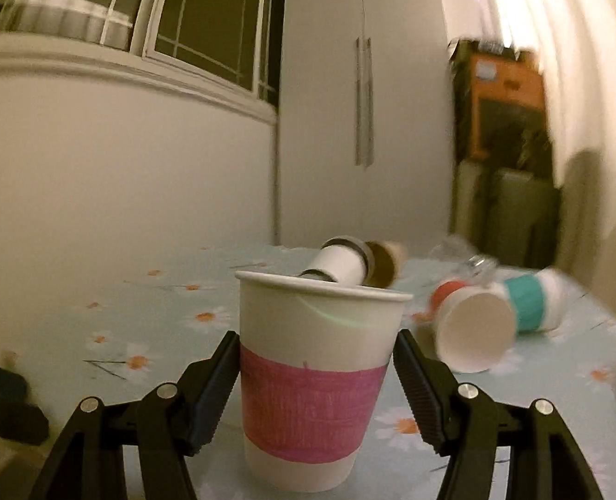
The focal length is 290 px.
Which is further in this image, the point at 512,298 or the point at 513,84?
the point at 513,84

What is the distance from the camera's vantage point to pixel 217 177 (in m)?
1.135

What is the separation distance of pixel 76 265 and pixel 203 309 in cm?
50.6

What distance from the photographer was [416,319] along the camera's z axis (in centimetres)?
29.6

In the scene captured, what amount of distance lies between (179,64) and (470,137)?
1266 millimetres

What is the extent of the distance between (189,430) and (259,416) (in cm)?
3.6

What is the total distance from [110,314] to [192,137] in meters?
0.836

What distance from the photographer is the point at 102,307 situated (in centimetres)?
30.8

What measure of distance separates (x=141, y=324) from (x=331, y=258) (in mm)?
234

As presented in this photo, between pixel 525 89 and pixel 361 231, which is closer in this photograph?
pixel 525 89

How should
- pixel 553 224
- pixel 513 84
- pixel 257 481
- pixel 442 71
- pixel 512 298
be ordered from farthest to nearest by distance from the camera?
pixel 442 71, pixel 513 84, pixel 553 224, pixel 512 298, pixel 257 481

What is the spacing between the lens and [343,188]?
62.34 inches

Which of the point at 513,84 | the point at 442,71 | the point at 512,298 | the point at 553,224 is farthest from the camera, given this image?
the point at 442,71

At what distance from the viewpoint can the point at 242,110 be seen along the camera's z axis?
1230mm

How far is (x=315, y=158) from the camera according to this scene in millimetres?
1583

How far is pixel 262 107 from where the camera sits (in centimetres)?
141.0

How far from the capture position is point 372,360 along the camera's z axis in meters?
0.090

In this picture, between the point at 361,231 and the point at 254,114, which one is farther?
the point at 361,231

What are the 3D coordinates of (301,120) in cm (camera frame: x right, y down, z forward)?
(-4.4, -76.4, 154.8)

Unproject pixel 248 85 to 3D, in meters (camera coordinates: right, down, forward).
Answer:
(-0.312, -0.865, 1.288)

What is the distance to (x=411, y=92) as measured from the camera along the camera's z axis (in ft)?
4.363

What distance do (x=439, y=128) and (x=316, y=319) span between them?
160.5cm

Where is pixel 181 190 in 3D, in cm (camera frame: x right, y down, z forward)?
(-45.1, -21.7, 93.3)
